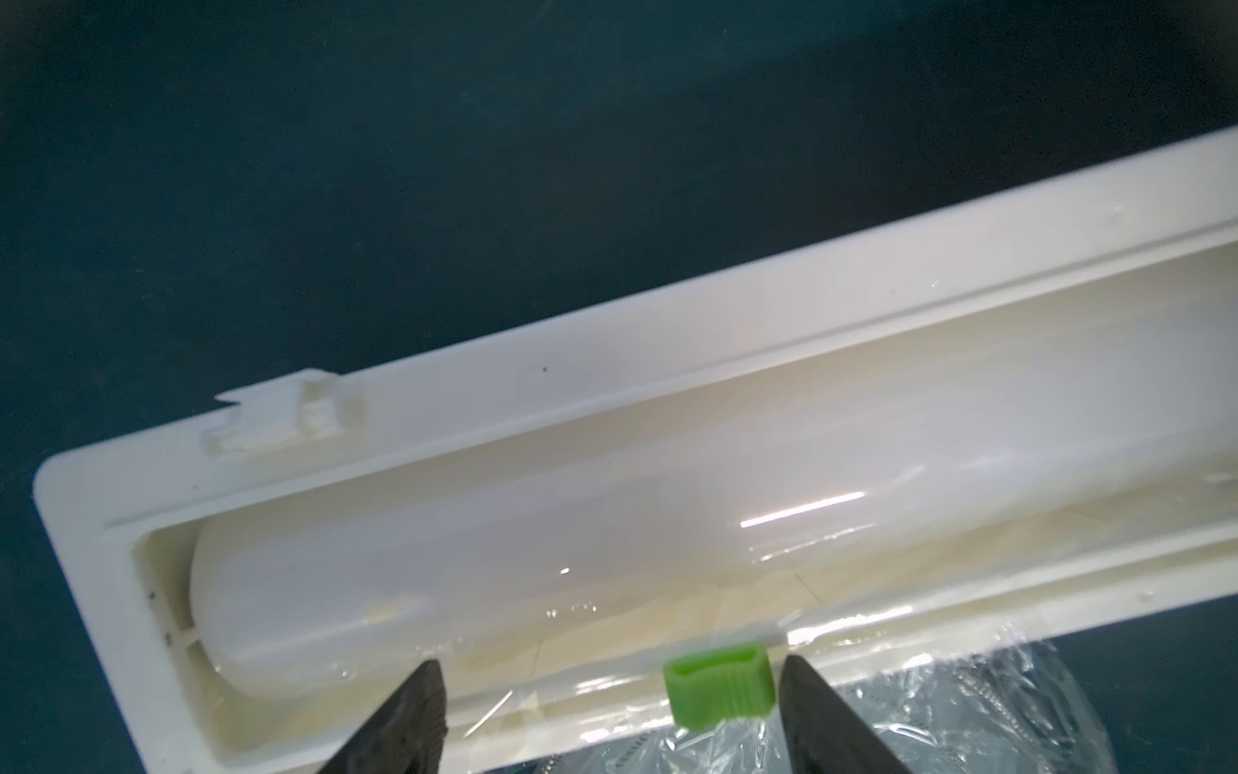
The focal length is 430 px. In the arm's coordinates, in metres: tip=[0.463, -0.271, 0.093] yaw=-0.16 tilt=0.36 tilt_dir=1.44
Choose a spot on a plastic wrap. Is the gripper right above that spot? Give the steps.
Plastic wrap: pixel (995, 713)
Going straight down, the gripper lands at: (615, 524)
Offset right in the image ≈ 0.153 m
Offset up in the image ≈ -0.074 m
Image right, in the arm's axes = (cos(yaw), sin(yaw)) = (cos(-0.16), sin(-0.16)) = (0.987, -0.159)
Image up, in the arm's axes = (-sin(yaw), cos(yaw)) = (0.159, 0.987)
Move = offset right * image right + offset up * image up = 0.153 * (0.987, -0.159) + (-0.074) * (0.159, 0.987) = (0.139, -0.097) m
New position = tip + move = (0.463, -0.271) + (0.139, -0.097) = (0.602, -0.368) m
Distance to move = sqrt(0.139^2 + (-0.097)^2) = 0.169 m
Lined up (within 0.02 m)? 0.169 >= 0.02, so no
